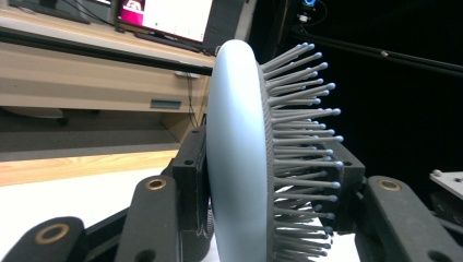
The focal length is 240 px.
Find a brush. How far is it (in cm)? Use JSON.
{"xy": [268, 191], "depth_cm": 7.0}
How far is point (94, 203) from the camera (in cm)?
34.0
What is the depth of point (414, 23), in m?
1.012
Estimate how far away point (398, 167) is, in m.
1.078
